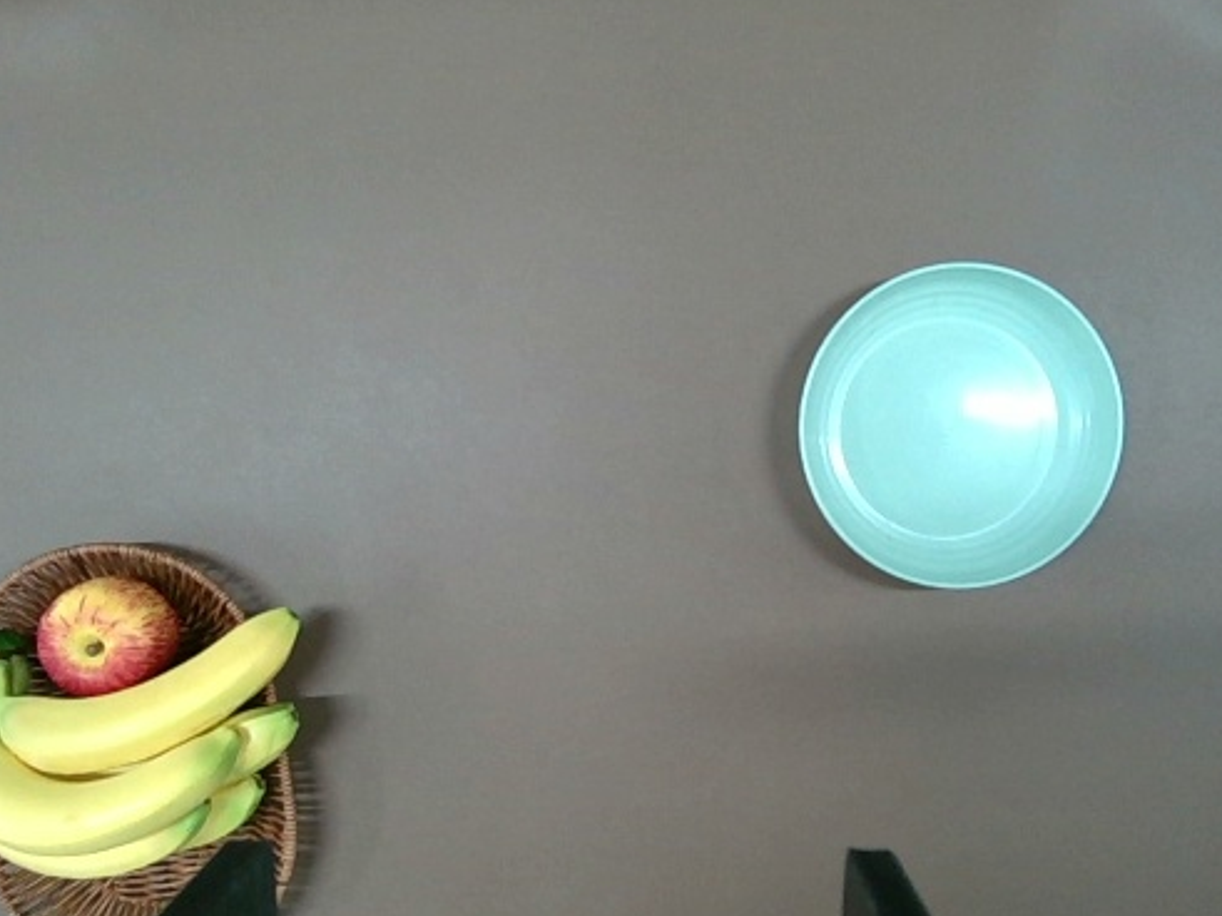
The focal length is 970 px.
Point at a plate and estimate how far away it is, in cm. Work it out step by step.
Pixel: (959, 421)
Endpoints: (961, 262), (961, 588)
Span in the image = 588 - 262 = 326 px
True span ≈ 19.9 cm
Depth = focal length · true span / span in the image = 970 · 19.9 / 326 = 59.2 cm
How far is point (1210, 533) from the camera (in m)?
0.613
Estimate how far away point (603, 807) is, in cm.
62.7
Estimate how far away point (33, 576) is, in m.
0.592
